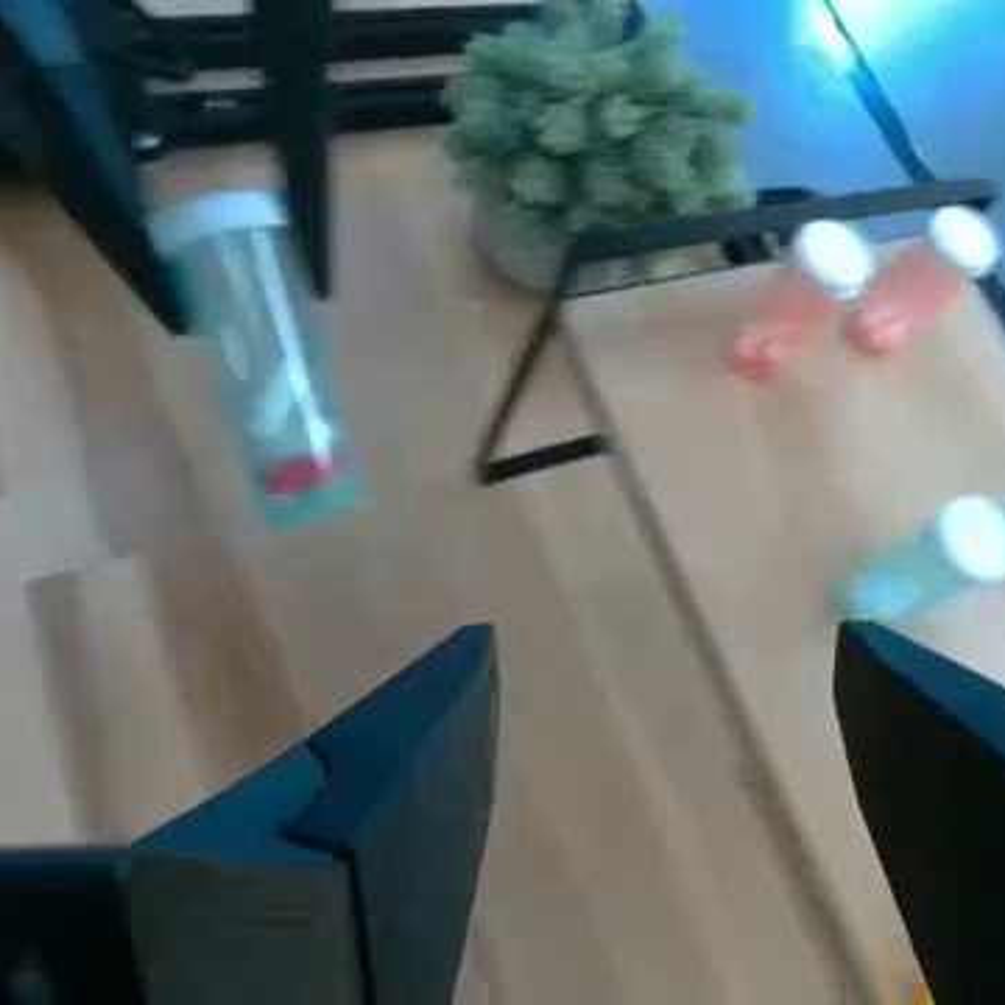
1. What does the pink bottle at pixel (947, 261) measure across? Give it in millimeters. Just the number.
28
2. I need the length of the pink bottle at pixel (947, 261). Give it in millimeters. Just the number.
66
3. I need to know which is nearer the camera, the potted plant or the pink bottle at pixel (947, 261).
pink bottle
